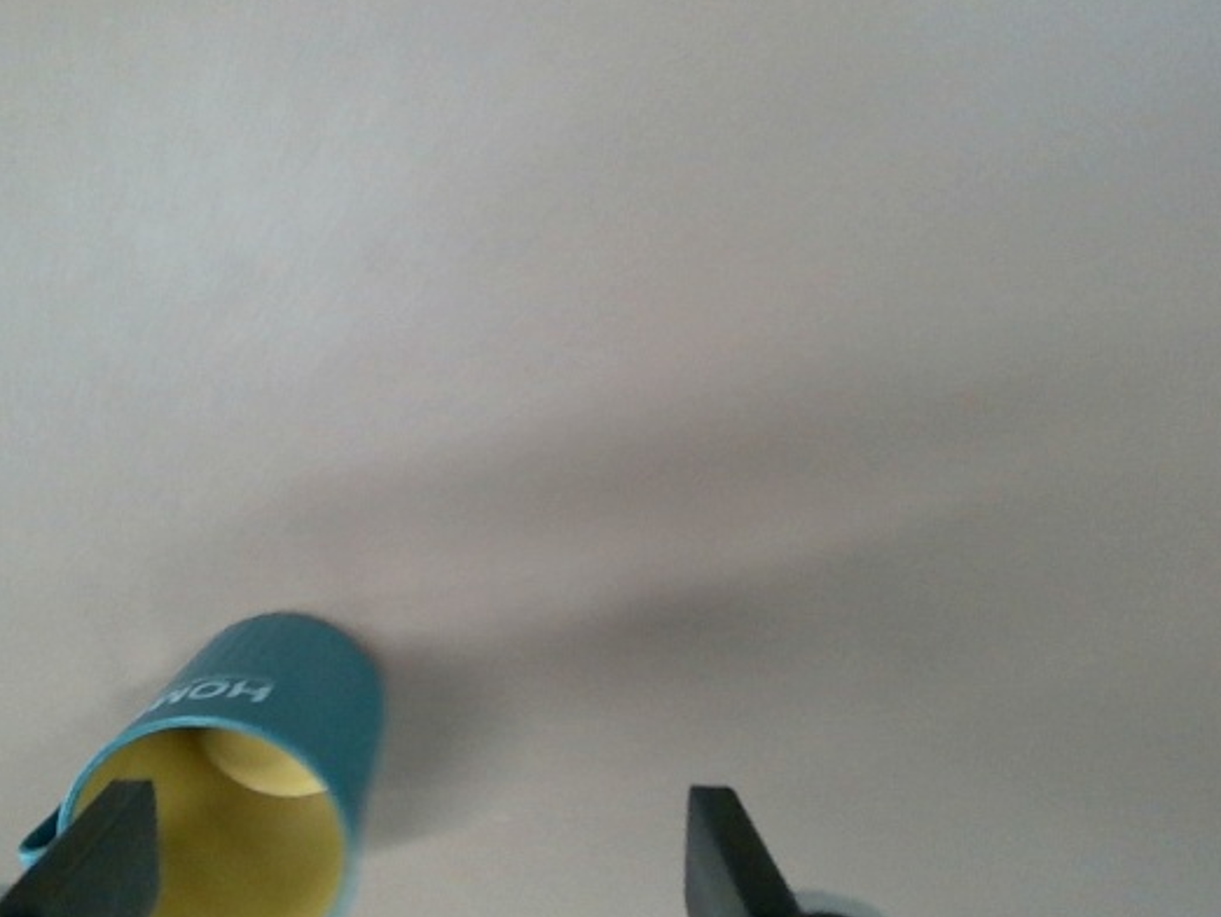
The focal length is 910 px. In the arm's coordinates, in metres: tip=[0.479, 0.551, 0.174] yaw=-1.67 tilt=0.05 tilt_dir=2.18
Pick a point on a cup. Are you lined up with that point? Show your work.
Cup: at (258, 731)
Going straight down, the gripper lands at: (478, 560)
Error right in the image ≈ -0.058 m
Error up in the image ≈ -0.024 m
Image right, in the arm's axes = (cos(yaw), sin(yaw)) = (cos(-1.67), sin(-1.67)) = (-0.099, -0.995)
Image up, in the arm's axes = (-sin(yaw), cos(yaw)) = (0.995, -0.099)
Move = error right * image right + error up * image up = -0.058 * (-0.099, -0.995) + (-0.024) * (0.995, -0.099) = (-0.018, 0.060) m
Goal = tip + move = (0.479, 0.551) + (-0.018, 0.060) = (0.461, 0.611) m
Distance to move = sqrt((-0.018)^2 + 0.060^2) = 0.063 m
Lined up (within 0.02 m)? 0.063 >= 0.02, so no
